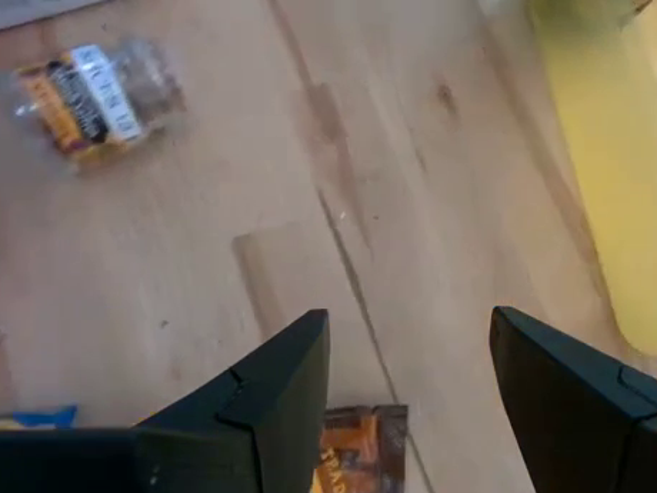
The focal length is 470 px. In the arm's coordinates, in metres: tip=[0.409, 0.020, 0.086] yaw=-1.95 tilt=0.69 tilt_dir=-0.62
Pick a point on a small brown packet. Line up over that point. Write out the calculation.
Small brown packet: pixel (353, 460)
Going straight down, the gripper lands at: (358, 365)
Error right in the image ~ -0.002 m
Error up in the image ~ -0.038 m
Image right, in the arm's axes = (cos(yaw), sin(yaw)) = (cos(-1.95), sin(-1.95)) = (-0.370, -0.929)
Image up, in the arm's axes = (-sin(yaw), cos(yaw)) = (0.929, -0.370)
Move = error right * image right + error up * image up = -0.002 * (-0.370, -0.929) + (-0.038) * (0.929, -0.370) = (-0.035, 0.016) m
Target = tip + move = (0.409, 0.020) + (-0.035, 0.016) = (0.374, 0.036) m
Distance to move = sqrt((-0.035)**2 + 0.016**2) = 0.038 m
Lined up before moving (within 0.02 m)? 0.038 >= 0.02, so no
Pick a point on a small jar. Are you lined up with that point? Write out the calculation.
Small jar: pixel (94, 89)
Going straight down, the gripper lands at: (358, 365)
Error right in the image ~ -0.102 m
Error up in the image ~ 0.089 m
Image right, in the arm's axes = (cos(yaw), sin(yaw)) = (cos(-1.95), sin(-1.95)) = (-0.370, -0.929)
Image up, in the arm's axes = (-sin(yaw), cos(yaw)) = (0.929, -0.370)
Move = error right * image right + error up * image up = -0.102 * (-0.370, -0.929) + 0.089 * (0.929, -0.370) = (0.120, 0.062) m
Target = tip + move = (0.409, 0.020) + (0.120, 0.062) = (0.529, 0.082) m
Distance to move = sqrt(0.120**2 + 0.062**2) = 0.135 m
Lined up (within 0.02 m)? 0.135 >= 0.02, so no
